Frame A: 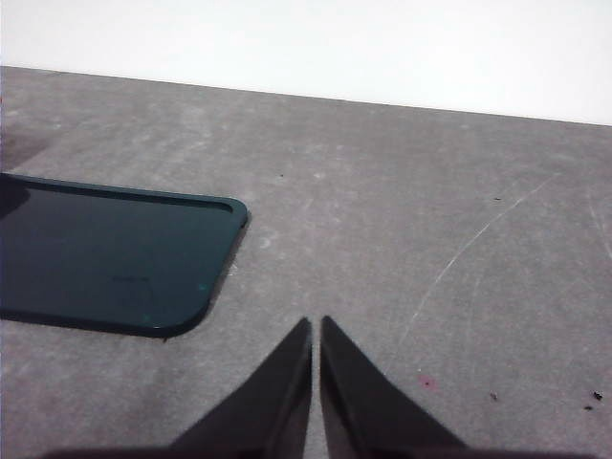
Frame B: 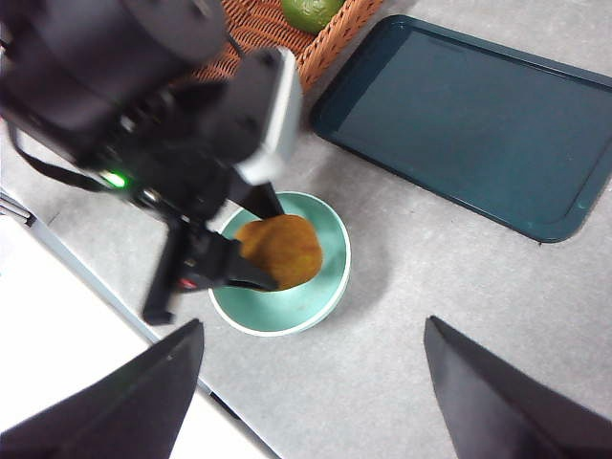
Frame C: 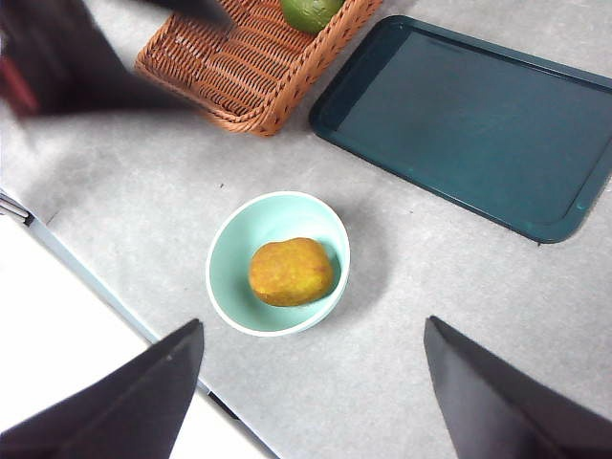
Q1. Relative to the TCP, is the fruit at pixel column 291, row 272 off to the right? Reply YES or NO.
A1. NO

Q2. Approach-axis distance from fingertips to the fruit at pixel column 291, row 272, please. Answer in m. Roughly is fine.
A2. 0.20 meters

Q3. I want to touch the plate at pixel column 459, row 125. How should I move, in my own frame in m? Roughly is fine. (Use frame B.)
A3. right 0.13 meters, up 0.02 meters, forward 0.30 meters

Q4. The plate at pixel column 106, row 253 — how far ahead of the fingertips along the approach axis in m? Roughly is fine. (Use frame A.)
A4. 0.19 meters

